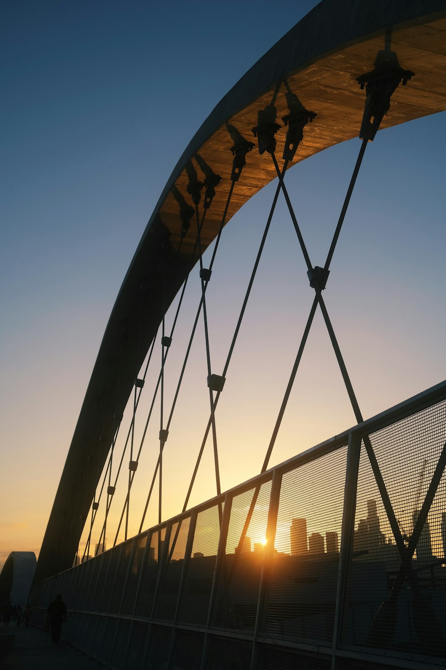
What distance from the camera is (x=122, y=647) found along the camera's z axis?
30.8ft

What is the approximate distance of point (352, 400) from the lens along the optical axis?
19.5ft

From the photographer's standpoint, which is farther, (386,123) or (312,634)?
(386,123)

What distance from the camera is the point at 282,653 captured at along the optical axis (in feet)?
14.1

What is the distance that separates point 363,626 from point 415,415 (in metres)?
1.16

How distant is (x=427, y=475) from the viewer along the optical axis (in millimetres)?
3193

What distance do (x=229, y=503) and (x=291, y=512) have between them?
149 cm

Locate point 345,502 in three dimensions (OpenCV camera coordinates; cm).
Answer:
(74, 100, 386)

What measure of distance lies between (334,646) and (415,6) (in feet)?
19.0

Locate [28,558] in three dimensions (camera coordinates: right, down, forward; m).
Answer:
(-20.94, 24.01, 69.31)

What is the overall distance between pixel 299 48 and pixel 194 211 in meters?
7.11

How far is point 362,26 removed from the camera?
708cm

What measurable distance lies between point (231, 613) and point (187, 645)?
1211 mm

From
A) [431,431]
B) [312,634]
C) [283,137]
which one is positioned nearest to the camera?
[431,431]

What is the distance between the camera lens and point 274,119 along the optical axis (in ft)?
34.0

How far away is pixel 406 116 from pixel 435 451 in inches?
258

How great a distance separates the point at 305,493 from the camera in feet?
15.1

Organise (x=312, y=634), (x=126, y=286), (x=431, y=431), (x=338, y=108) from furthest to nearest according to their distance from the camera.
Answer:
(x=126, y=286), (x=338, y=108), (x=312, y=634), (x=431, y=431)

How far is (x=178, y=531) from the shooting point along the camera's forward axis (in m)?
7.85

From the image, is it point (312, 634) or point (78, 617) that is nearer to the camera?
point (312, 634)

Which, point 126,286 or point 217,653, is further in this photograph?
point 126,286

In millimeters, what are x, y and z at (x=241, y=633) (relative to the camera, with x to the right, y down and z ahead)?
(141, 2318, 5016)

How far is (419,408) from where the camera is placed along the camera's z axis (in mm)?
3391
